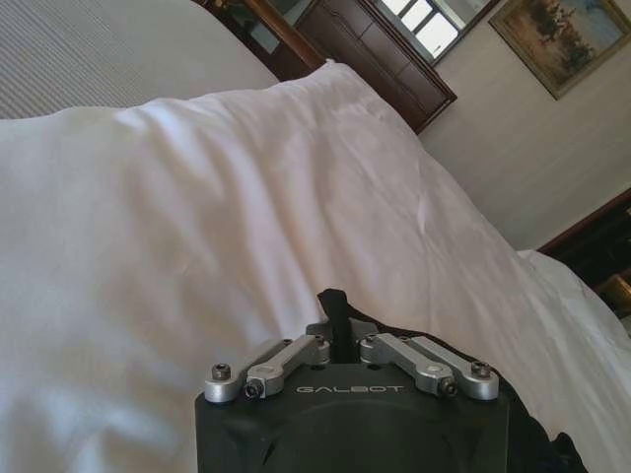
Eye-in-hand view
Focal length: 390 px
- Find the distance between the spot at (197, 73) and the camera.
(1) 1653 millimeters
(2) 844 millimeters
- (2) 844 millimeters
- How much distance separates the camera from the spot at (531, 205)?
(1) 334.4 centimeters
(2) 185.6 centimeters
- (1) 334.4 centimeters
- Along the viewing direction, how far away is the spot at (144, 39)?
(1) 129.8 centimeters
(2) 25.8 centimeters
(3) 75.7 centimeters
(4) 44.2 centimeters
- (3) 75.7 centimeters
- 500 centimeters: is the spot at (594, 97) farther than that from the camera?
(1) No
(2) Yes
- (1) No
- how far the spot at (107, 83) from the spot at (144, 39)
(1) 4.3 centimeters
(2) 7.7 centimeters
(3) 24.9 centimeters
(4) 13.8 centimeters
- (3) 24.9 centimeters
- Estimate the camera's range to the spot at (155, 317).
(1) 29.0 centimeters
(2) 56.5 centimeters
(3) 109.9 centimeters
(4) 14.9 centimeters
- (4) 14.9 centimeters
